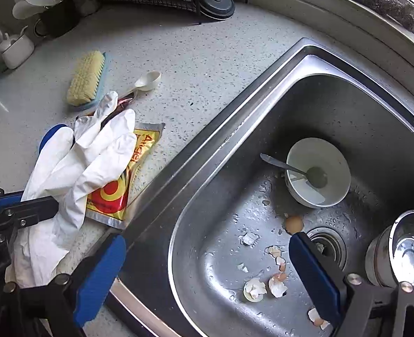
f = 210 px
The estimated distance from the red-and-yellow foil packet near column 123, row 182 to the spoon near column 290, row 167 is 25.6 centimetres.
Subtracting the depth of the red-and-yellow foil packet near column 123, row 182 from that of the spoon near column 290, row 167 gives 15.6 centimetres.
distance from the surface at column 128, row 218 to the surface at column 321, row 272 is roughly 14.0 centimetres
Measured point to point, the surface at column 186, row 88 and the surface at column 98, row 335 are 25.5 centimetres apart.
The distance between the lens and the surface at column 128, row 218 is 15.7 centimetres.
